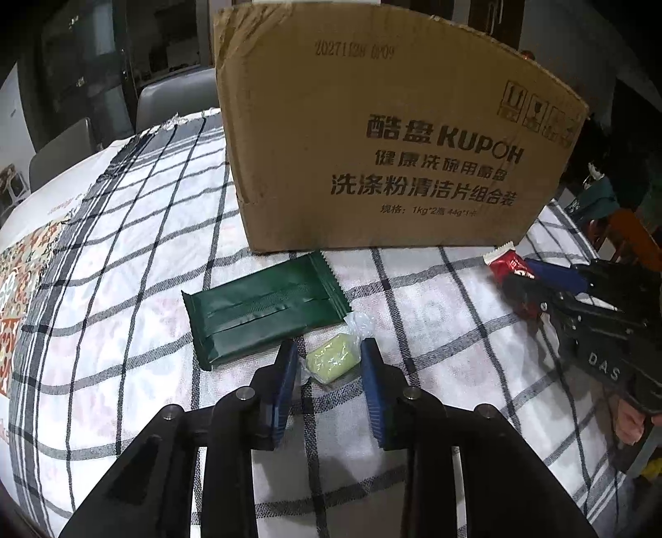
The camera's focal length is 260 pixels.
distance camera to pixel (533,358) - 12.8cm.
distance from pixel (166,146) to pixel (533,358) - 52.6cm.
pixel (518,384) or pixel (157,299) in front - Pixel (518,384).
distance pixel (518,384) to pixel (157,299) - 24.7cm.
